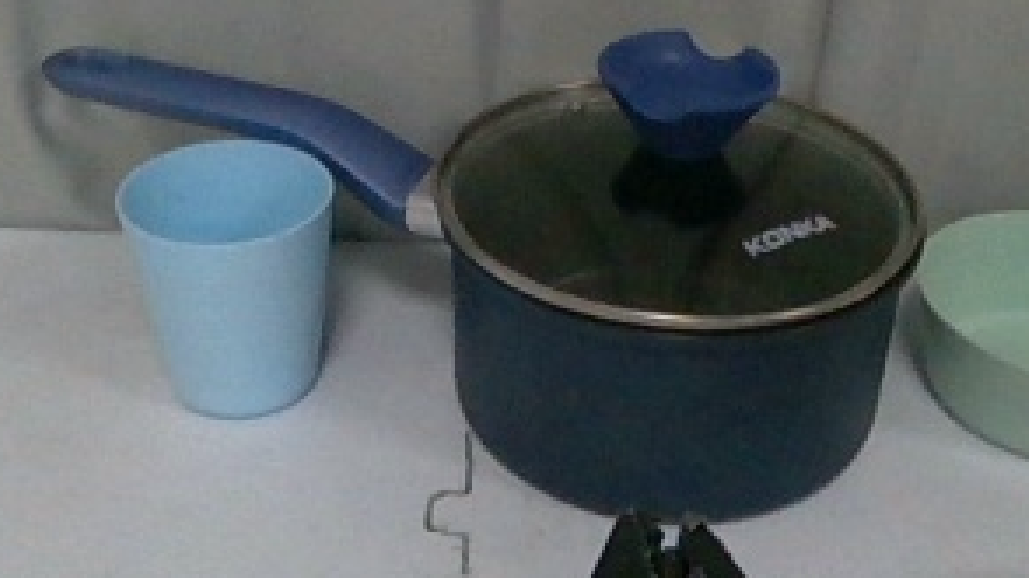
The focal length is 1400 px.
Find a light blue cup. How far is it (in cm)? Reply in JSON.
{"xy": [215, 299], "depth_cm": 48.6}
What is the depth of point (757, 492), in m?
0.477
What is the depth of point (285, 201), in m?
0.529
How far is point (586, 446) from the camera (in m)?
0.469
